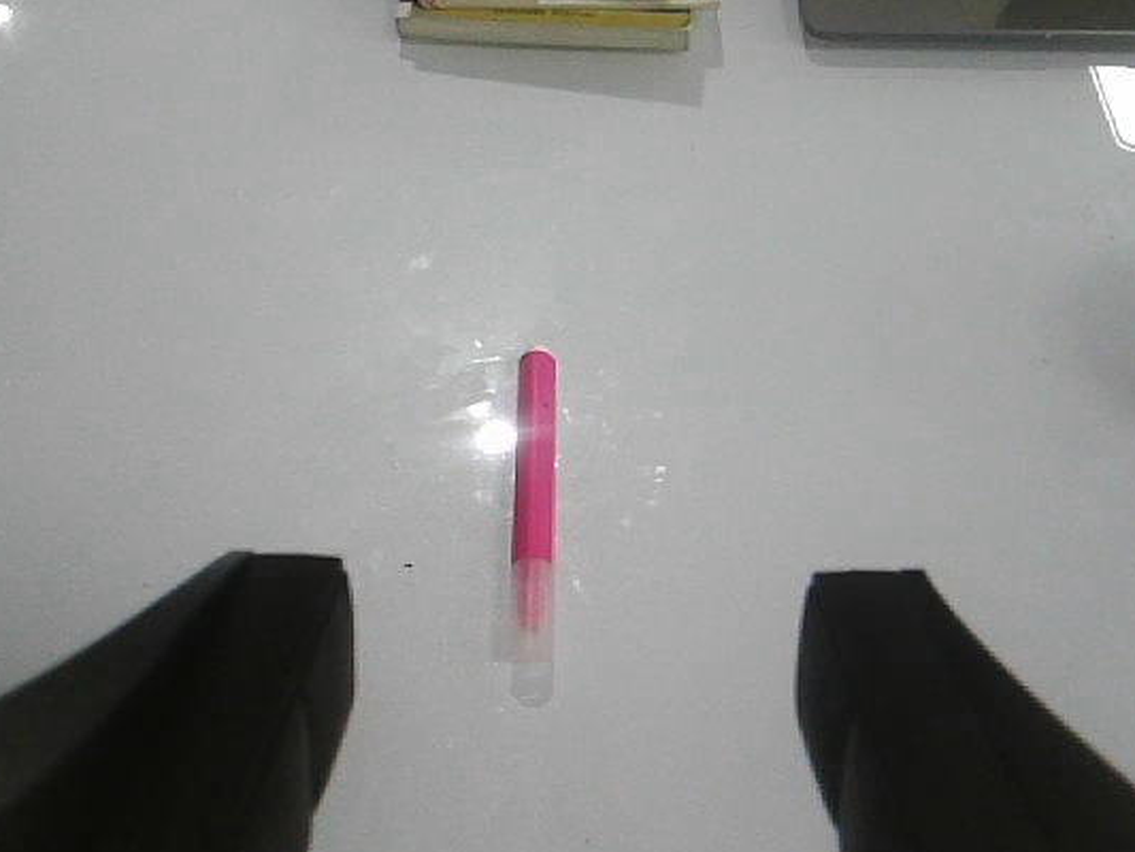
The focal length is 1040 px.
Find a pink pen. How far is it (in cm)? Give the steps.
Location: (535, 446)
Opposite edges: (533, 350), (533, 703)
Size in the image = 703 - 350 = 353 px
Real size ≈ 14.3 cm
Depth = focal length × real size / size in the image = 1040 × 14.3 / 353 = 42.1 cm
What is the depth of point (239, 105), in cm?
52.4
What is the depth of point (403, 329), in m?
0.45
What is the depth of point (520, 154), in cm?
51.1
